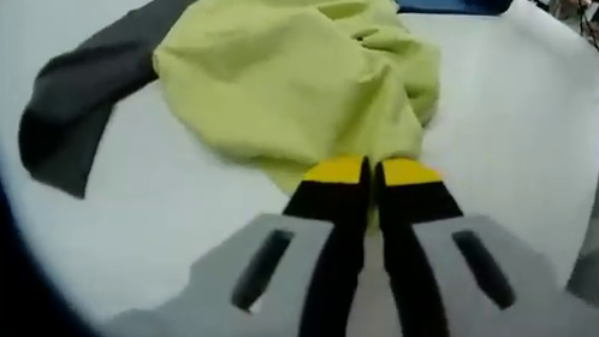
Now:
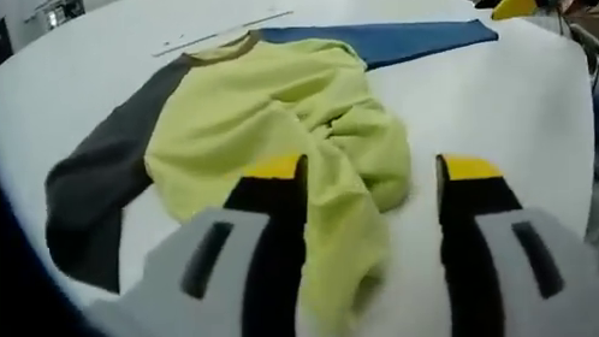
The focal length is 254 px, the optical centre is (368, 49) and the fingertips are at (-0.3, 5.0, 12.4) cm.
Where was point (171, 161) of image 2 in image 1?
[183, 58]
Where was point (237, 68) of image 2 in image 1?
out of view
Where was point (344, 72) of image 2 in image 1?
[378, 4]
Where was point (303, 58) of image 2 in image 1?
out of view
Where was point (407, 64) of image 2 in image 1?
[435, 16]
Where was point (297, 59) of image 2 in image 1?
out of view
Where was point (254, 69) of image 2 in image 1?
out of view
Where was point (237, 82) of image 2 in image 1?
out of view
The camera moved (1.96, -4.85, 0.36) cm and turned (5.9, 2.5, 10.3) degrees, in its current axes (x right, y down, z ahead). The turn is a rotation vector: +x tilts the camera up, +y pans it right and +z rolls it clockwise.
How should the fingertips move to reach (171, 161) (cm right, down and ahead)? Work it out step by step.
Match in image 1: (183, 58)
Lens distortion: too large to triangulate
Depth by eye: about 16.2 cm
Right of the camera: about -18.0 cm
Down from the camera: about 10.3 cm
From the fingertips = (right, down, depth) - fingertips = (-18.0, 10.3, 16.2) - (-0.3, 5.0, 12.4) = (-17.7, 5.3, 3.8) cm
Is that point where the fingertips would close? no
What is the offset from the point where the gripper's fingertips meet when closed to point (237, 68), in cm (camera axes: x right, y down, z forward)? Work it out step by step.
Match in image 1: out of view, so can't triangulate
Depth by eye: about 30.1 cm
Right of the camera: about -17.1 cm
Down from the camera: about 2.5 cm
From the fingertips = (right, down, depth) - fingertips = (-17.1, 2.5, 30.1) - (-0.3, 5.0, 12.4) = (-16.8, -2.5, 17.7) cm
Is that point where the fingertips would close? no
